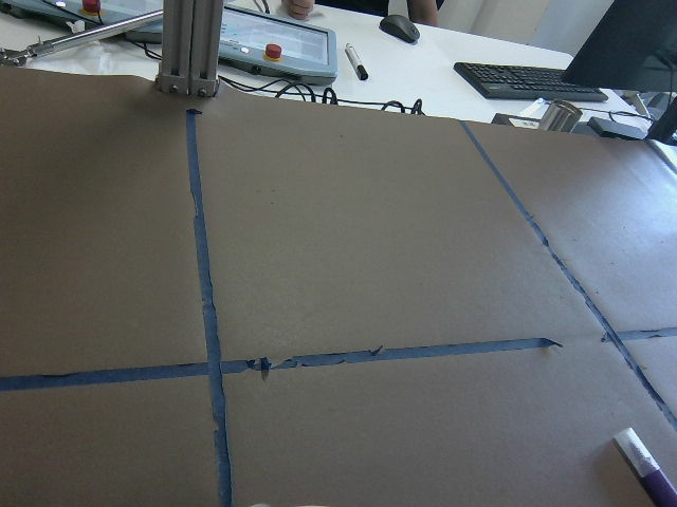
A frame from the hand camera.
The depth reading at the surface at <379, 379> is 38.8 cm.
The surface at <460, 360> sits 42.4 cm from the camera.
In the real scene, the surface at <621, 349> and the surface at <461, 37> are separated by 114.4 cm, point to point.
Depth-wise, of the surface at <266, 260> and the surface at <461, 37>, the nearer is the surface at <266, 260>.
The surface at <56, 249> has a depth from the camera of 39.3 cm.
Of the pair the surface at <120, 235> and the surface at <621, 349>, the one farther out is the surface at <621, 349>.
